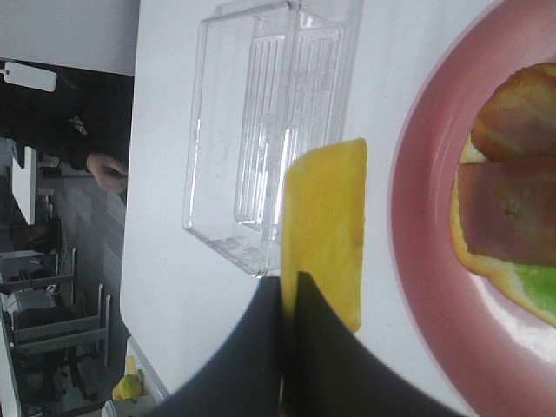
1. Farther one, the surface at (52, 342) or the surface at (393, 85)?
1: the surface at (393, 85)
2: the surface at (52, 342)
2
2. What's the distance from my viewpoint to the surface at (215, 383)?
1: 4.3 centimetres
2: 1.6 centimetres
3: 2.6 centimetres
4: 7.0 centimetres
4
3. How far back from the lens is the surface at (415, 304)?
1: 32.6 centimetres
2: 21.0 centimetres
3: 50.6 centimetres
2
